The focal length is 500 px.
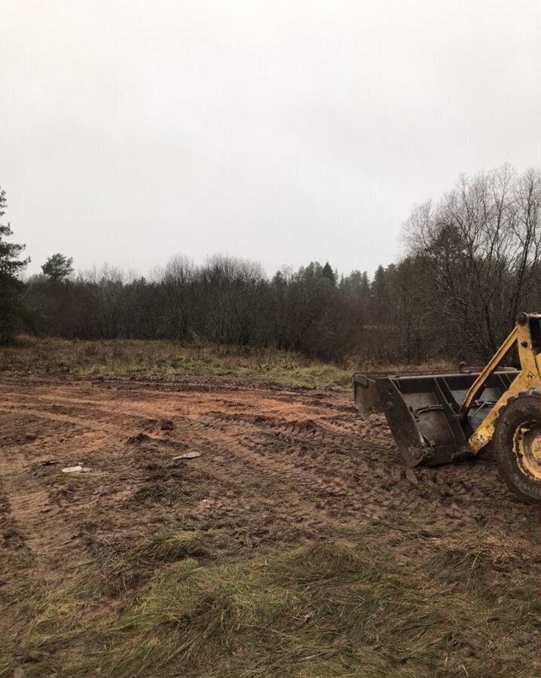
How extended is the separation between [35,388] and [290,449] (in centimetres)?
1002

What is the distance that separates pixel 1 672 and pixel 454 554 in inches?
114

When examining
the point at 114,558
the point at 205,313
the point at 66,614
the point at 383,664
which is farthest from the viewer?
the point at 205,313

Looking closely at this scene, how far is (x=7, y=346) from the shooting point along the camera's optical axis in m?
30.5

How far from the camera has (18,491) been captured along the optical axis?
536 centimetres

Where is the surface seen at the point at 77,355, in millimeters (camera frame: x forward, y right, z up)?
(24562, -9474, -794)

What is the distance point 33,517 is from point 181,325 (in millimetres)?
38575

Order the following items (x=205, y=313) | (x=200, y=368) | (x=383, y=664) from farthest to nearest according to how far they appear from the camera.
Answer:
1. (x=205, y=313)
2. (x=200, y=368)
3. (x=383, y=664)

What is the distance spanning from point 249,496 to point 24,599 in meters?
2.25

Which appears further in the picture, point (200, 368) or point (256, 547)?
point (200, 368)

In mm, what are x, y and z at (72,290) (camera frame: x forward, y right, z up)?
(52188, -20599, 5062)

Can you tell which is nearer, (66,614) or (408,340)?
(66,614)

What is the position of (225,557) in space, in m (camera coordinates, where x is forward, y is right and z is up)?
(3.70, -0.33, -1.62)

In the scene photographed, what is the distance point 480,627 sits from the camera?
2803 millimetres

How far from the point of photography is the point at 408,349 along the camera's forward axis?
3316 cm

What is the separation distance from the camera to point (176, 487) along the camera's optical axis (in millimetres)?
5203

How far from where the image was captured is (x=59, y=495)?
16.8 ft

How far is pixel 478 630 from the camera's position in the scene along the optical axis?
2.78 m

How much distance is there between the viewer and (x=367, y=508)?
4.66 m

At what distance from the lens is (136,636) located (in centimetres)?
277

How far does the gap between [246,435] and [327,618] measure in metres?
4.79

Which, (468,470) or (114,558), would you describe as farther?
(468,470)

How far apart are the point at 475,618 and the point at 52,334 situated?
158 feet
